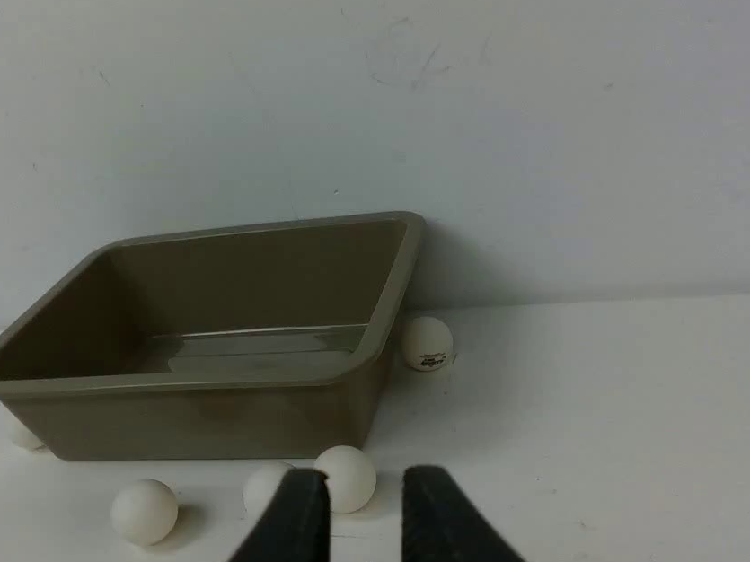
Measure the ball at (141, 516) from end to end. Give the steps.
Real size ≈ 3.6 cm
Endpoints: (129, 541), (159, 482)
Size in pixels = √((159 − 129)² + (541 − 482)²) = 66 px
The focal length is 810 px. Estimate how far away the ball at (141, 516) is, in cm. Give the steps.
Distance from the camera = focal length × real size / size in pixels = 810 × 3.6 / 66 = 44.2 cm
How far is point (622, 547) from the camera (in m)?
0.43
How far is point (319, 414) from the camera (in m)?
0.48
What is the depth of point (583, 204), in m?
0.62
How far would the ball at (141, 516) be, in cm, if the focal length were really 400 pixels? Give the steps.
Distance from the camera = focal length × real size / size in pixels = 400 × 3.6 / 66 = 21.8 cm
